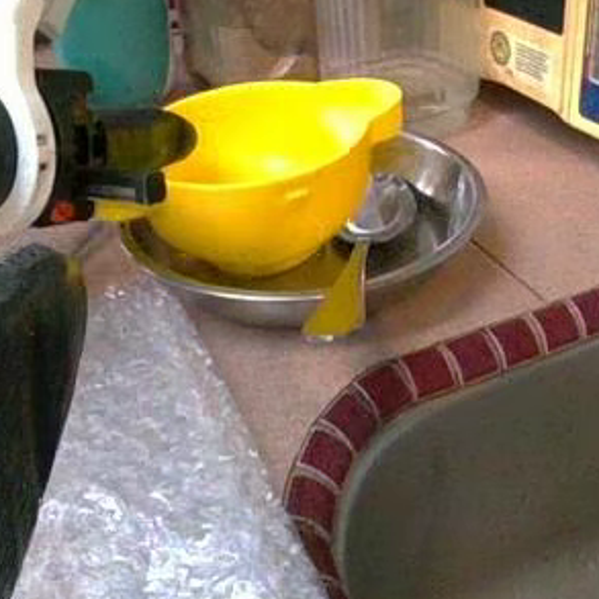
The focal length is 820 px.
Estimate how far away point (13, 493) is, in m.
0.08
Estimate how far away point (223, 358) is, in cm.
31.6
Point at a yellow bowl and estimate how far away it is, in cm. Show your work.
Location: (272, 180)
Endpoints: (170, 109), (358, 208)
Size in pixels = sqrt((358 - 170)^2 + (208 - 109)^2) = 212 px
Real size ≈ 8.6 cm
Distance = focal length * real size / size in pixels = 820 * 8.6 / 212 = 33.3 cm
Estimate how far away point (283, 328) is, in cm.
32.9
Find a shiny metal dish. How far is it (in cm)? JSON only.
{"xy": [444, 180], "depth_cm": 37.8}
